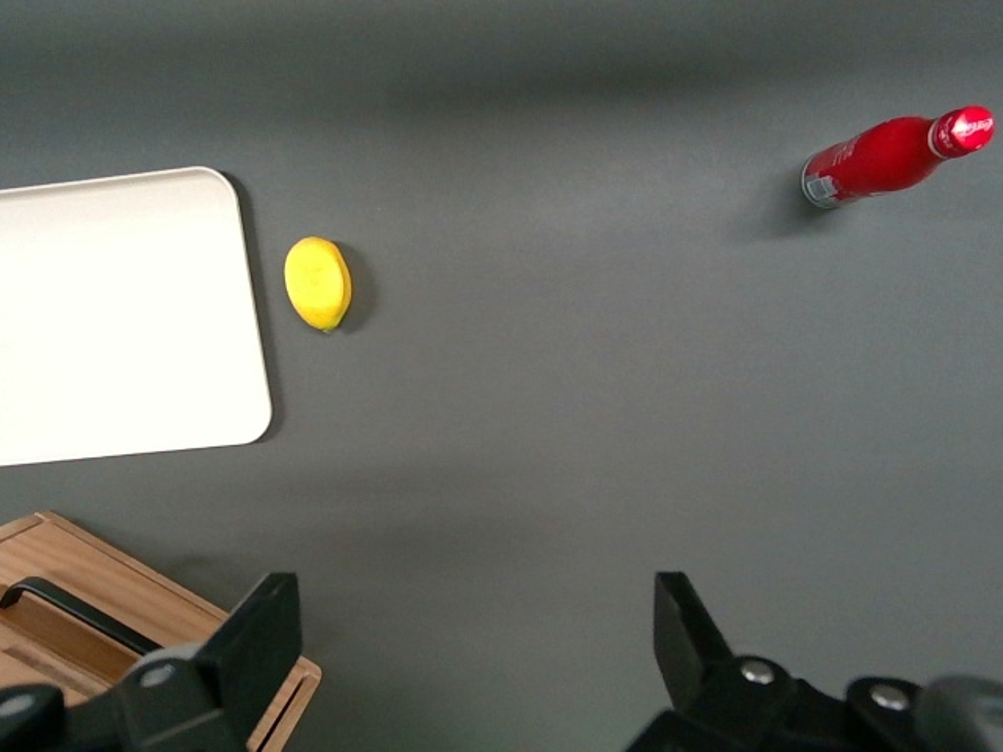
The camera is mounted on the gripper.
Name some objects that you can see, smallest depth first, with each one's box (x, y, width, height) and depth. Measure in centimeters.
1. red bottle: [802, 105, 192, 103]; 41.3 cm
2. wooden box: [0, 512, 321, 240]; 49.3 cm
3. yellow lemon: [285, 237, 66, 95]; 54.3 cm
4. white tray: [0, 168, 271, 297]; 59.1 cm

